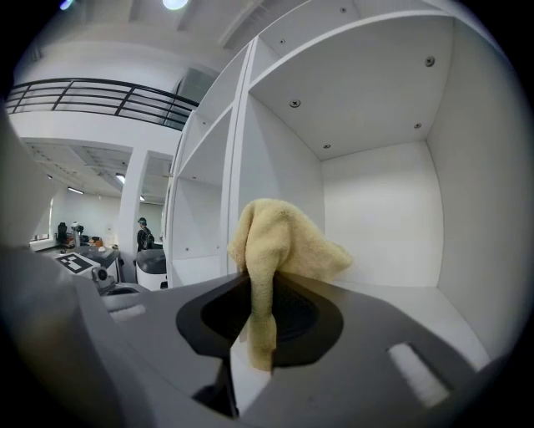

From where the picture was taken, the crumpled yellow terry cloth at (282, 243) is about 0.101 metres away.
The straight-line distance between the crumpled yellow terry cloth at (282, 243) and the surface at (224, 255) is 0.064 metres.
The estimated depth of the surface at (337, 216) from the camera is 0.264 metres.
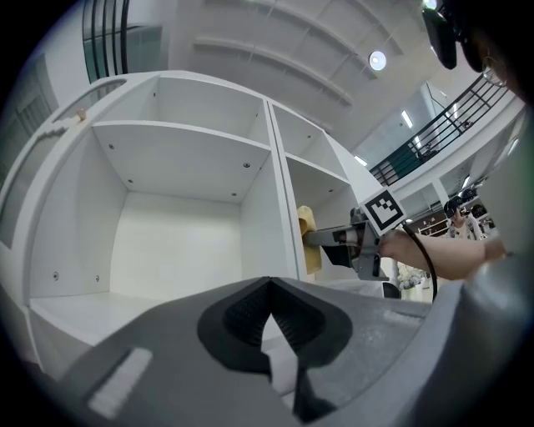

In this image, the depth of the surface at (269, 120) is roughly 0.297 metres.
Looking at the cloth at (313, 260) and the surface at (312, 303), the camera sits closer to the surface at (312, 303).
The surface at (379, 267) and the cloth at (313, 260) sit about 0.128 metres from each other.
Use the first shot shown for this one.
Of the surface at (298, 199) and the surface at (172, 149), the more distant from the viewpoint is the surface at (172, 149).
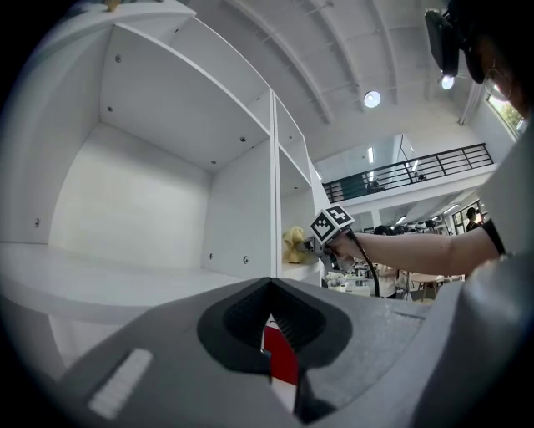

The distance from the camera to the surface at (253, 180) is 0.262 metres.
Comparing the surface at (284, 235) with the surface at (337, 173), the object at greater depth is the surface at (337, 173).
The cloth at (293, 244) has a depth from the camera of 0.413 metres.
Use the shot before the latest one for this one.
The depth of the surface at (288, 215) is 0.194 metres.
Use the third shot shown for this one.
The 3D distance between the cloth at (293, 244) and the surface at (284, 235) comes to 0.047 metres.
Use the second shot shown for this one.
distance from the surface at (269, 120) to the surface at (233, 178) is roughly 0.190 metres
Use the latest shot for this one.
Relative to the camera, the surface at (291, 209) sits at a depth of 0.521 metres.
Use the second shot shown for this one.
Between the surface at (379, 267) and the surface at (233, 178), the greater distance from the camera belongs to the surface at (233, 178).
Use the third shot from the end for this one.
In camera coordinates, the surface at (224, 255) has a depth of 0.124 metres.
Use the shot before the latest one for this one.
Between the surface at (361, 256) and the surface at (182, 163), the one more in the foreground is the surface at (361, 256).
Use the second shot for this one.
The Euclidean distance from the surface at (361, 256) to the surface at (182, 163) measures 0.399 metres.
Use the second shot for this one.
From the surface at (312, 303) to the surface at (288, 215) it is 0.141 metres.
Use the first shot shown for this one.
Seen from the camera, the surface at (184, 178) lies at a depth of 0.425 metres.
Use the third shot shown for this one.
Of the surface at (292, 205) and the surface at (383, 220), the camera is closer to the surface at (292, 205).
